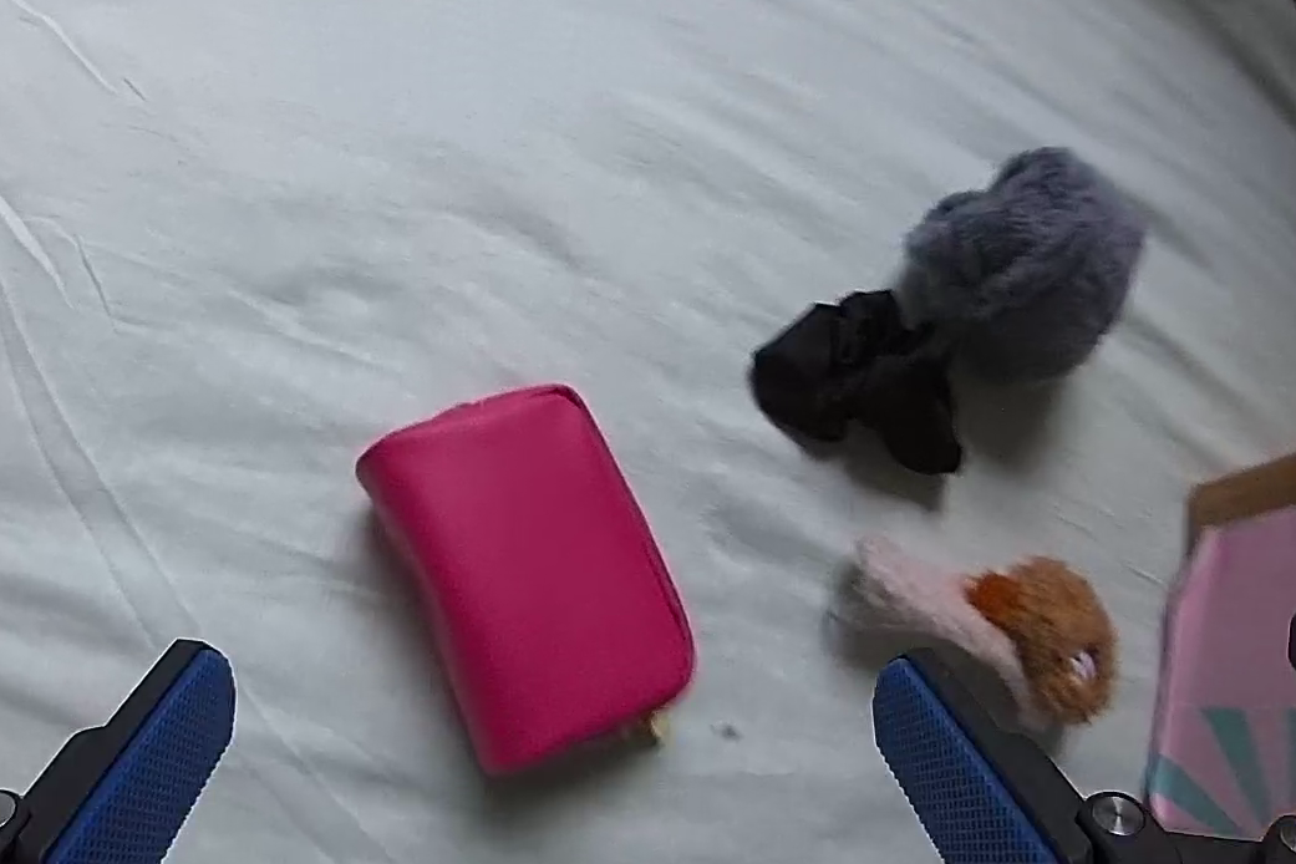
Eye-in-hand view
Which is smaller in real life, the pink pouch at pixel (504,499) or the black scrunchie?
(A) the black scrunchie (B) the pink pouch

A

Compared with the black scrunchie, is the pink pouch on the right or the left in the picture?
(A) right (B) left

B

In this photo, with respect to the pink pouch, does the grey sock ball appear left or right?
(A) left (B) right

B

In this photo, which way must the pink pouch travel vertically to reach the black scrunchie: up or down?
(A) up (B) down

A

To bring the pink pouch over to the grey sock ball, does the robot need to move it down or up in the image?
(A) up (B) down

A

